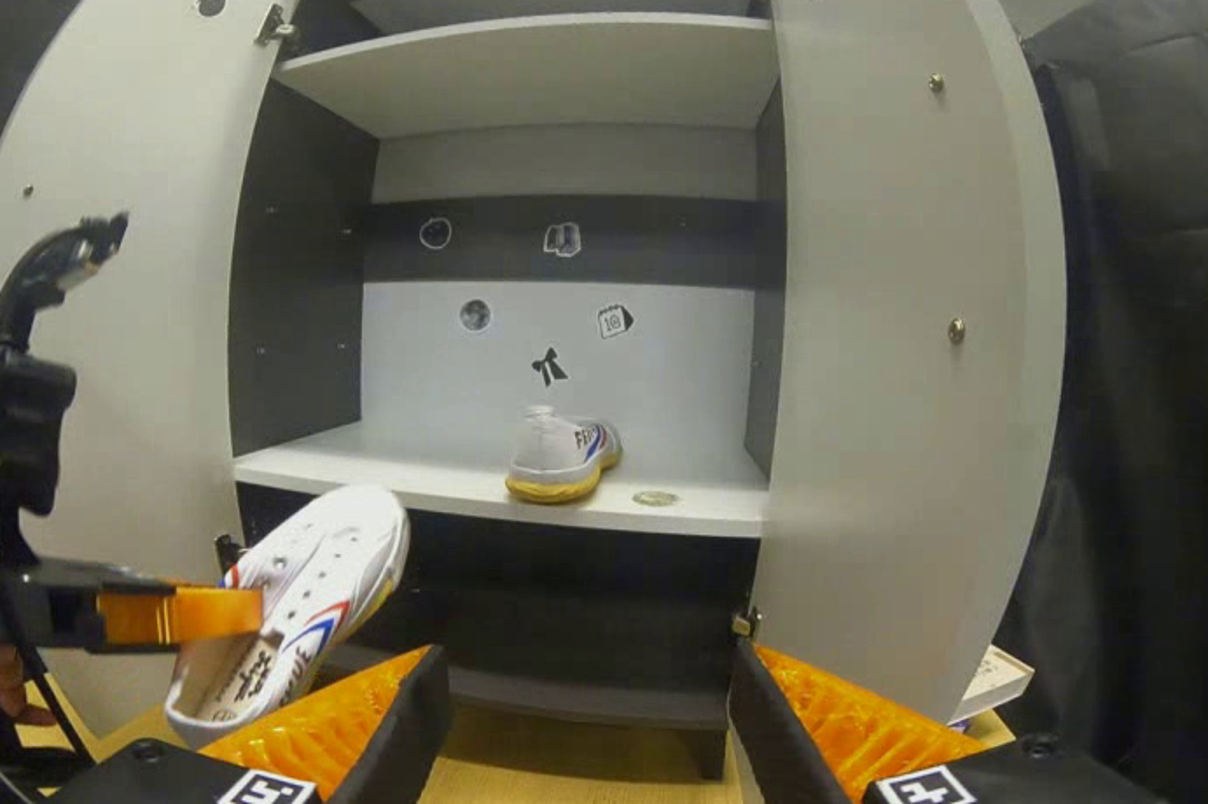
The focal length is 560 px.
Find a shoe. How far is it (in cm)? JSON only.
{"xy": [567, 446], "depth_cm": 39.8}
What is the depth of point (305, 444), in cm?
52.9
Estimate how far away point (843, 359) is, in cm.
25.1
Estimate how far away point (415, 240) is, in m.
0.64
